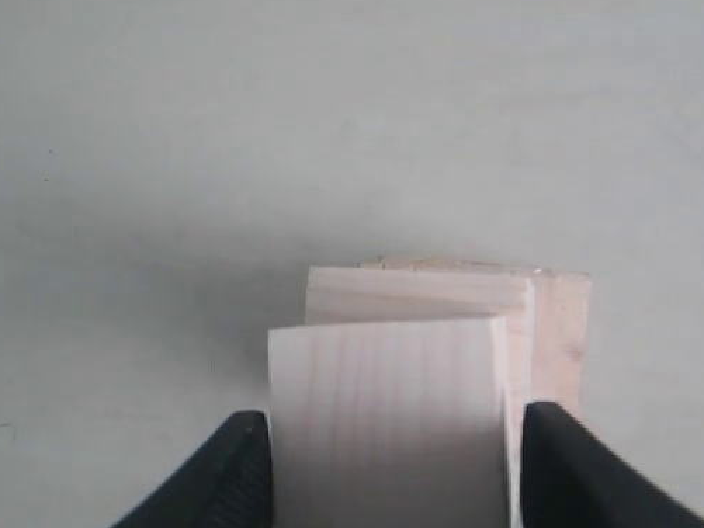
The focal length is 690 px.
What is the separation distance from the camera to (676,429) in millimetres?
308

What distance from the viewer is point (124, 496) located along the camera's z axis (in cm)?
37.7

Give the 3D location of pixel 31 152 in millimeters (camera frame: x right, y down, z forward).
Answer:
(-180, -63, 402)

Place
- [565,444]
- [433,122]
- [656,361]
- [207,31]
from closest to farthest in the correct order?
[565,444], [656,361], [433,122], [207,31]

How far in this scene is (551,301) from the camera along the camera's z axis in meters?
0.246

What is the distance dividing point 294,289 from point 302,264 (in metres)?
0.014

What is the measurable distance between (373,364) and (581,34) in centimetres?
26.8

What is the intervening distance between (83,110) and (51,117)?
2.0 cm

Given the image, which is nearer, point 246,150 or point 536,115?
point 536,115

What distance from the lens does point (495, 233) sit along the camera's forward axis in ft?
1.091

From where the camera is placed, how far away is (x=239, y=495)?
9.8 centimetres

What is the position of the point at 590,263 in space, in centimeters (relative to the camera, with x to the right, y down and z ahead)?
(11.2, 0.0, 32.0)

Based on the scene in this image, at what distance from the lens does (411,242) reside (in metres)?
0.343

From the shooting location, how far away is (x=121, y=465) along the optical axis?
1.242 feet

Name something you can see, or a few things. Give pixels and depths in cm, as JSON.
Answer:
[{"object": "smallest cube", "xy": [394, 450], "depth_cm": 11.2}]

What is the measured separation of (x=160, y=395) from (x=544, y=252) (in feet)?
0.698

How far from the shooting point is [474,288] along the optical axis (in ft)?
0.520

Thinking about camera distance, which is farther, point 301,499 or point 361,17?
point 361,17
